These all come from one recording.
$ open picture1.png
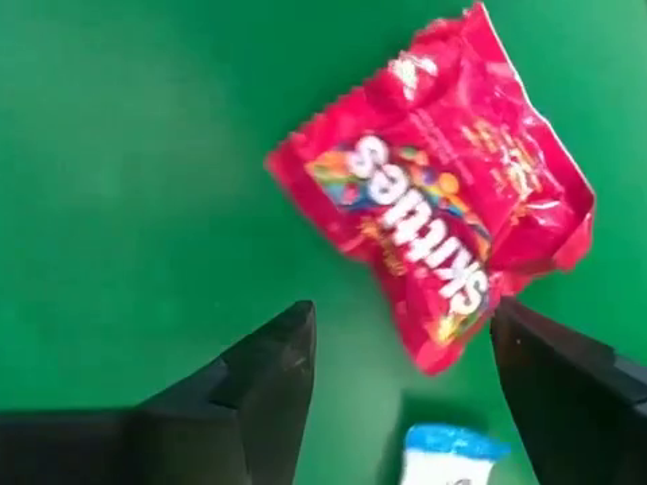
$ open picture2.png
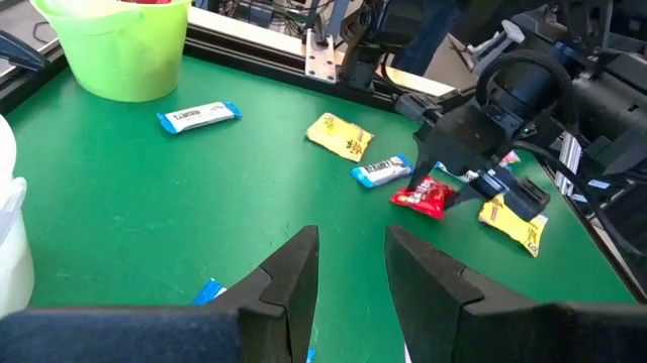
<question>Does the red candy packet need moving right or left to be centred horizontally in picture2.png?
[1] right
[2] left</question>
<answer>2</answer>
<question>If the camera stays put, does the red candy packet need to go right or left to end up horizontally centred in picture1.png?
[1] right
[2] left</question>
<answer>2</answer>
